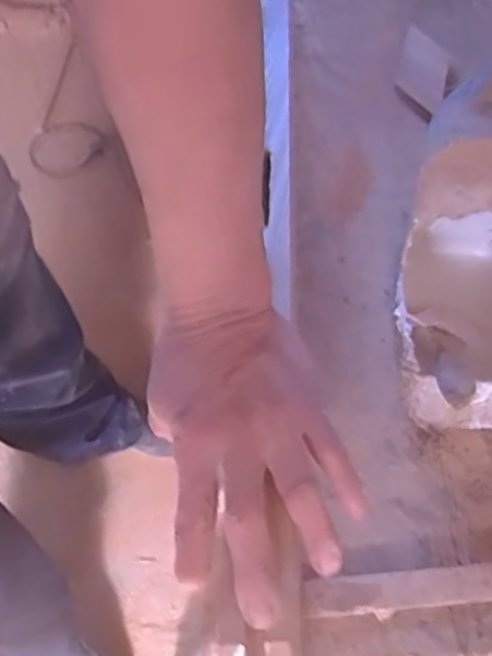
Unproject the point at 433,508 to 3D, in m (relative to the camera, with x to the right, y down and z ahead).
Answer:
(0.127, 0.122, 0.431)

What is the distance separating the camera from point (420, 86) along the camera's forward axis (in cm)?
68.5

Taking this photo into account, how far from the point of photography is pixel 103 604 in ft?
3.598

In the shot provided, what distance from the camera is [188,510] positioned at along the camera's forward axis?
0.348 metres

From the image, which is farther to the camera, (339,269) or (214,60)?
(339,269)

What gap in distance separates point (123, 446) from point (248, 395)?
0.854m

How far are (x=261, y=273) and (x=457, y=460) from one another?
19.8cm

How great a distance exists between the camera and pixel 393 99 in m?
0.682

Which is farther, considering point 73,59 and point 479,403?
point 73,59

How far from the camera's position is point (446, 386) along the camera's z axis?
1.210 ft

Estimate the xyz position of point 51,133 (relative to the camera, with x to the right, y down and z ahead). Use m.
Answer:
(-0.490, -0.501, 1.779)

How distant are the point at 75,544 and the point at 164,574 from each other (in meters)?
0.167

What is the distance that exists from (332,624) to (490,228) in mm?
308

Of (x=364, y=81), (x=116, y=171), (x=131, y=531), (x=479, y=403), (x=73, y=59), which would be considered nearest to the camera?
(x=479, y=403)

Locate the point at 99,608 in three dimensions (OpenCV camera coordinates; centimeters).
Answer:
(-22.6, 44.4, 109.0)

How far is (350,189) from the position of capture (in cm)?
60.8

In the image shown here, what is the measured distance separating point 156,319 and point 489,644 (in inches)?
49.39

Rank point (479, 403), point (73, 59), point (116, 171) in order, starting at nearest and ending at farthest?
point (479, 403), point (116, 171), point (73, 59)

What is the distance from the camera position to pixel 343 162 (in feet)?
2.074

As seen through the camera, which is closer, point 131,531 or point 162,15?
point 162,15

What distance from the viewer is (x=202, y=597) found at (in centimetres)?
107.1

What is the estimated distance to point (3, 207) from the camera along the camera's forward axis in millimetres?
614

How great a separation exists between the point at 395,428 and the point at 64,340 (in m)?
0.509
